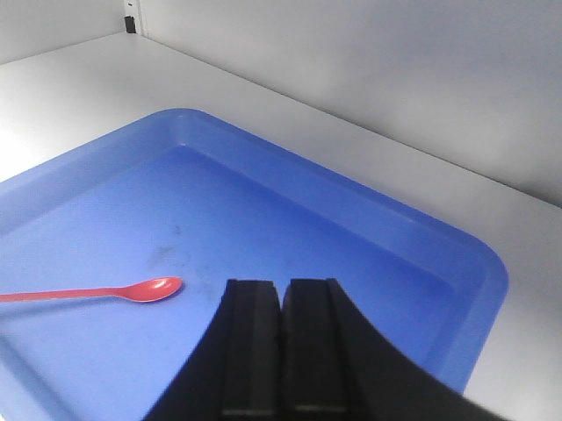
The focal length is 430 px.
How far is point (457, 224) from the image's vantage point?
0.360 m

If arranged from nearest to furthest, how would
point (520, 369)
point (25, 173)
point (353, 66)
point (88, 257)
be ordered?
point (520, 369) → point (88, 257) → point (25, 173) → point (353, 66)

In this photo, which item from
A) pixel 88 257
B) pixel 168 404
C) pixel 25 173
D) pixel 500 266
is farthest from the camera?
pixel 25 173

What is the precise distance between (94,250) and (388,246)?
211mm

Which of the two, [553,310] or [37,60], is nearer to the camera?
[553,310]

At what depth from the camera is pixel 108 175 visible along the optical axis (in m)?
0.366

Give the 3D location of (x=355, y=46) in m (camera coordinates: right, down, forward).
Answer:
(0.076, -0.154, 0.444)

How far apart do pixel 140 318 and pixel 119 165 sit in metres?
0.155

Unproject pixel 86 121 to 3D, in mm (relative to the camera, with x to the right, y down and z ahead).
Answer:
(-197, -78, 446)

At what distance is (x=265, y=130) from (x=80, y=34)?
33.9cm

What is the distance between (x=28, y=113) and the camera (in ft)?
1.481

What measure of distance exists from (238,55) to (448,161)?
287 millimetres

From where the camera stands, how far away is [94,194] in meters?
0.353

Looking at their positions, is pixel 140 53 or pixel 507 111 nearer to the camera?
pixel 507 111

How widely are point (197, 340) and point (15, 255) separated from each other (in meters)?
0.144

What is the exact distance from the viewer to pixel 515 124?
0.383 meters

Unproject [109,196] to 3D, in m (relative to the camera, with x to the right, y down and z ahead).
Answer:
(-0.138, -0.001, 0.352)

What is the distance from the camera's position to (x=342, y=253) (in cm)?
31.9

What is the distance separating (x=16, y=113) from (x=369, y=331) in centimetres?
47.5

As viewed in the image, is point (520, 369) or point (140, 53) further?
point (140, 53)

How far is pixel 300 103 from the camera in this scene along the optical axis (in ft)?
1.670

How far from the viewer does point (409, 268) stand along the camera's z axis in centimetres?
31.2

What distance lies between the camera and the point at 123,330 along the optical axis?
0.855 ft
